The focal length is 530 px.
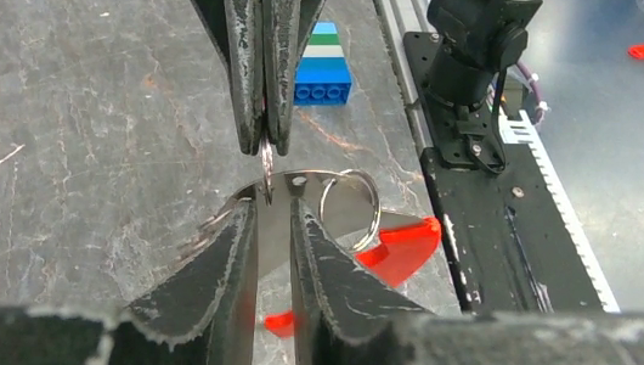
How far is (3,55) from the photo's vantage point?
1.667ft

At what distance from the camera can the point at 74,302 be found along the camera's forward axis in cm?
37.8

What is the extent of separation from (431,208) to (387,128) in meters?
0.095

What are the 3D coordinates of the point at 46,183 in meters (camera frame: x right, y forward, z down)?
(-0.235, 0.431, 0.001)

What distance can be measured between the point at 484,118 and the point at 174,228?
0.329 metres

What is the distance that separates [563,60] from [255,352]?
1.674 feet

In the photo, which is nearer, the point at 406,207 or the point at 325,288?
the point at 325,288

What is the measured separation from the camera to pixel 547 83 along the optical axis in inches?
24.42

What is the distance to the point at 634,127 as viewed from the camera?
1.956 ft

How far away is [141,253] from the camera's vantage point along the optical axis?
41.0 centimetres

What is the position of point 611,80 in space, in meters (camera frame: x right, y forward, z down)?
(0.342, 0.641, -0.121)

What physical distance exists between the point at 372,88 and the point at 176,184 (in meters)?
0.238

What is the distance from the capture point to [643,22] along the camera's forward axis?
73.0 centimetres

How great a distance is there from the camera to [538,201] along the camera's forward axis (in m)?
0.509

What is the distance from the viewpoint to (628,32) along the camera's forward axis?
2.333 ft

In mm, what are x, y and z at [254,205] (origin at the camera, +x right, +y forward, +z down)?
(-18, 138, 6)

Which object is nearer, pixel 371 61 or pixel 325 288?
pixel 325 288

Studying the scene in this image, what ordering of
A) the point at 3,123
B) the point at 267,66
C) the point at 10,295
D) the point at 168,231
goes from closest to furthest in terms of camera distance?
the point at 267,66 < the point at 10,295 < the point at 168,231 < the point at 3,123

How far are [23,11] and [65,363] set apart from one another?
64.3 centimetres

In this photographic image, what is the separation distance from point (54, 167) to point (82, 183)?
3.1 cm

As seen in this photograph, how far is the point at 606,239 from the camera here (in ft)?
1.633

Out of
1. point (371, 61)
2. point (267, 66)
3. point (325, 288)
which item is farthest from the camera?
point (371, 61)

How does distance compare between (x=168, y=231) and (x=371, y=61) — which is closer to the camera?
(x=168, y=231)
